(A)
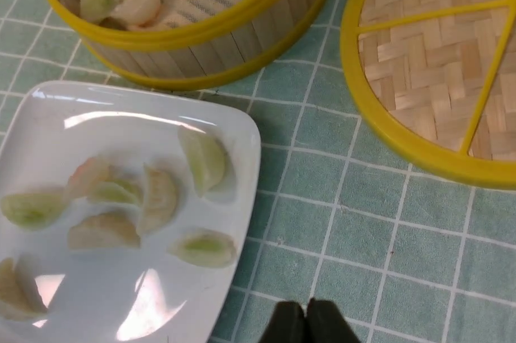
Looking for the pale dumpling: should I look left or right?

left

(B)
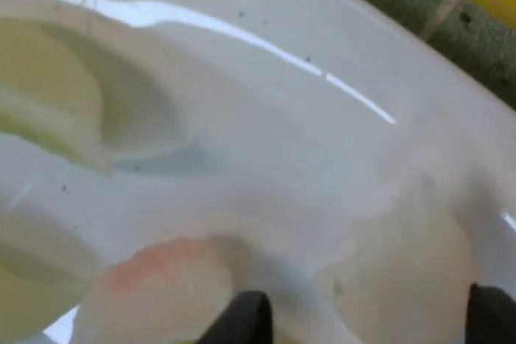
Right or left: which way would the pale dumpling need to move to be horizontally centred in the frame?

left

